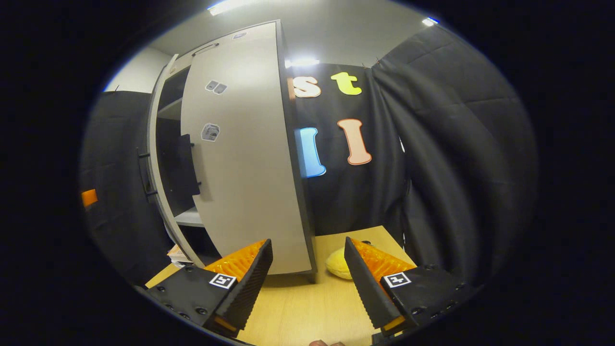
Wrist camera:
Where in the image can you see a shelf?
x=190, y=218

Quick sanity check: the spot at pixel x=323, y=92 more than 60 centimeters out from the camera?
Yes

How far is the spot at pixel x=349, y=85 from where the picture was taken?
The camera is 89.2 centimeters from the spot at pixel x=349, y=85.

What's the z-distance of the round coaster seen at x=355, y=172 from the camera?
This photo doesn't show any round coaster.

